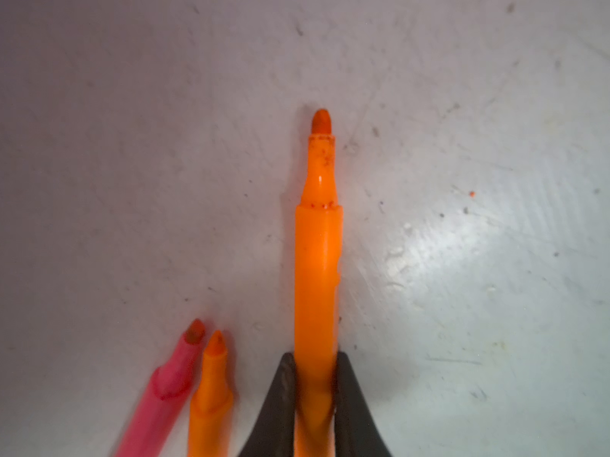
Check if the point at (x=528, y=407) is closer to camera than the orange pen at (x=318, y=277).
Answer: no
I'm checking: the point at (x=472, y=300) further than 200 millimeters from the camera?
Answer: no
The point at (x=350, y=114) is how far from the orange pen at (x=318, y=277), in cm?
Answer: That's roughly 4.7 centimeters.
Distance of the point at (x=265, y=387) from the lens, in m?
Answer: About 0.103 meters.
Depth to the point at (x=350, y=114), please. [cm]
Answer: Its depth is about 7.8 centimeters.
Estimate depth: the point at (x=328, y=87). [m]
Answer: I'd say 0.077 meters.
